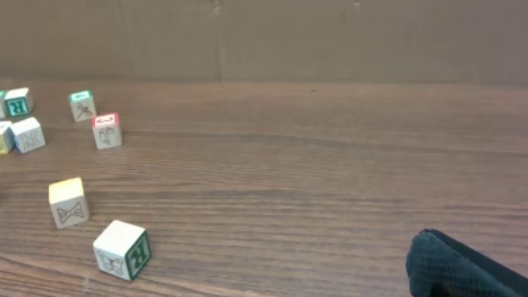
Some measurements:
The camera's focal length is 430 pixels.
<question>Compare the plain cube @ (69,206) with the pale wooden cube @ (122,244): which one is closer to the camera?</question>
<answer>the pale wooden cube</answer>
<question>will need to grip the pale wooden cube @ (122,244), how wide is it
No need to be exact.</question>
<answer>4 cm</answer>
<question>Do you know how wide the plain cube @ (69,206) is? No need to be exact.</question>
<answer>3 cm</answer>
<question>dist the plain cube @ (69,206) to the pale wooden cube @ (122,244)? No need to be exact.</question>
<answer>9 cm</answer>
